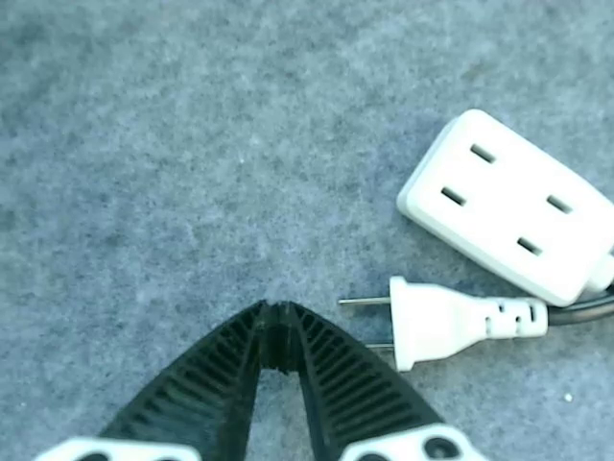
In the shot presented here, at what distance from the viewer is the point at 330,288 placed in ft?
0.40

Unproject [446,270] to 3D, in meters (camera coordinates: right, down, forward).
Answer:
(0.036, 0.011, 0.121)

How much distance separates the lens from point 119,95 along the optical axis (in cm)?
12.5

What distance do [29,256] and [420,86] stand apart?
123 millimetres

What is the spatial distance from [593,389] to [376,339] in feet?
0.20

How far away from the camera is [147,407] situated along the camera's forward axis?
8.3 cm

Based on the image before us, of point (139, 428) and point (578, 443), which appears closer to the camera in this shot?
point (139, 428)

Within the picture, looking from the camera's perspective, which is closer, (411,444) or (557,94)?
(411,444)

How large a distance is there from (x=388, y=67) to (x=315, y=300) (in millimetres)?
68

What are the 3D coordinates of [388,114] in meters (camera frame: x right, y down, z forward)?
(0.020, -0.033, 0.122)

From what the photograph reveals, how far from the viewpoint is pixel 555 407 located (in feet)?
0.39

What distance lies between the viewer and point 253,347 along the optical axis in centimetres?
10.1

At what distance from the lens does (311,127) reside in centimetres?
12.3

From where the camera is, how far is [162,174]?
4.90 inches

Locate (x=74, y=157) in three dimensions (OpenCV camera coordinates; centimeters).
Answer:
(-7.1, -2.1, 12.6)

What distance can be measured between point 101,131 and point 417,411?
112mm

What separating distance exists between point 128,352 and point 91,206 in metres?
0.04

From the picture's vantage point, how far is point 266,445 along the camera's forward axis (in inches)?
4.85

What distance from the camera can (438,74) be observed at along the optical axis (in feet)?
0.40

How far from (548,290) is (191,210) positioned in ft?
0.31

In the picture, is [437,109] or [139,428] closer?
[139,428]
